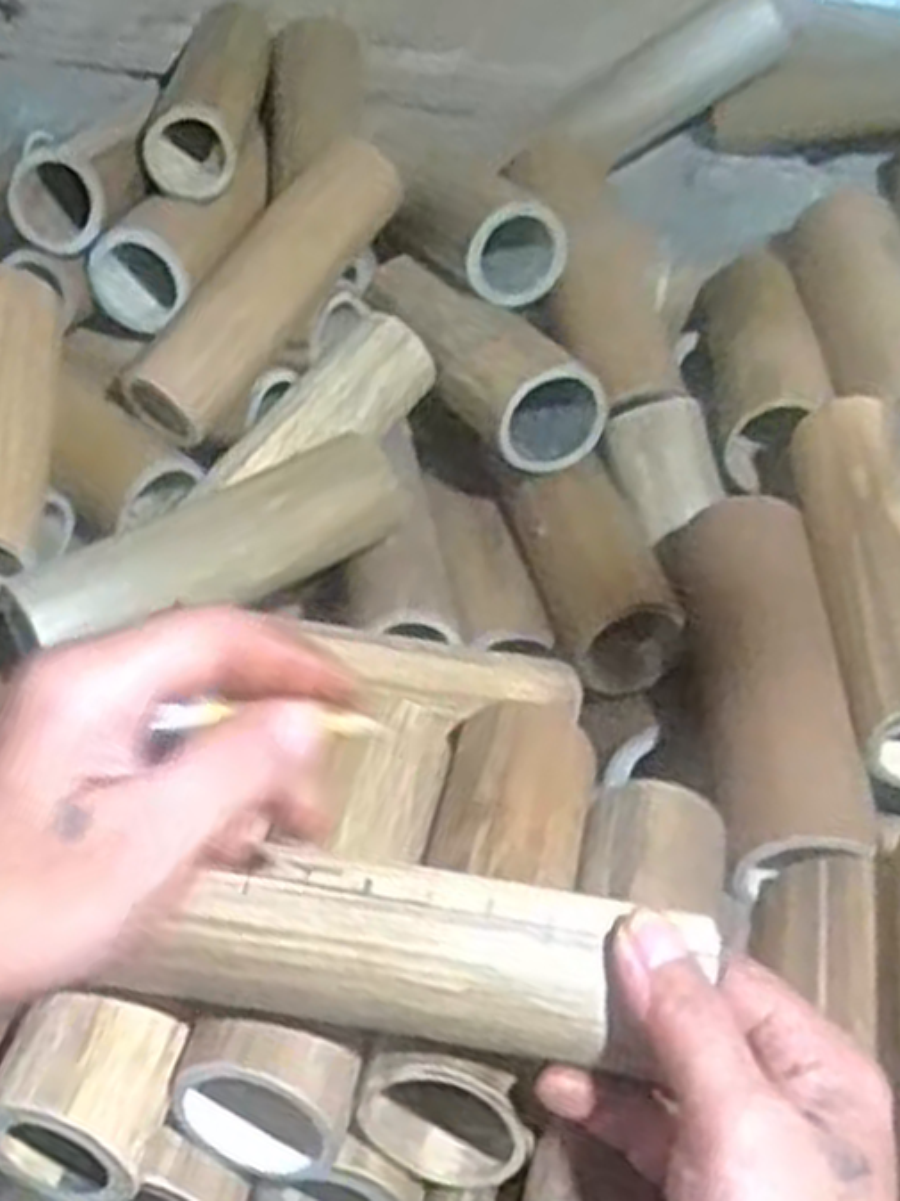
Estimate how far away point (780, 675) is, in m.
0.56
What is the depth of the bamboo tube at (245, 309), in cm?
72.0
